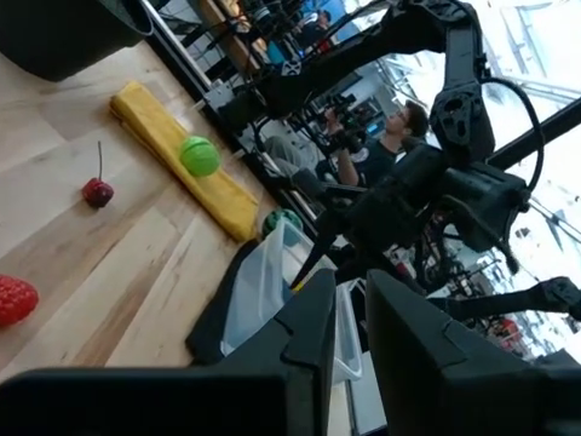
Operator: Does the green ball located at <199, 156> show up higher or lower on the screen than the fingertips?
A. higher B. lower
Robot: A.
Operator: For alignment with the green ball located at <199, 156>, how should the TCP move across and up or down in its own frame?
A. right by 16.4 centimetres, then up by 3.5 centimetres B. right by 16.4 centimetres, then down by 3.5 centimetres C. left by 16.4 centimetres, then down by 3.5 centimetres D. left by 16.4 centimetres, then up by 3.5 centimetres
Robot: C.
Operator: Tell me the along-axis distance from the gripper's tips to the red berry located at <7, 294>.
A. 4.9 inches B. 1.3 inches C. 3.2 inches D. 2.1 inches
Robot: C.
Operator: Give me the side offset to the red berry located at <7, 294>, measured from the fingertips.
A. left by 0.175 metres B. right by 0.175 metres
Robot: A.
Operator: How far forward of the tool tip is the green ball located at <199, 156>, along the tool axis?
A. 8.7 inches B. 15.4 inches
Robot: B.
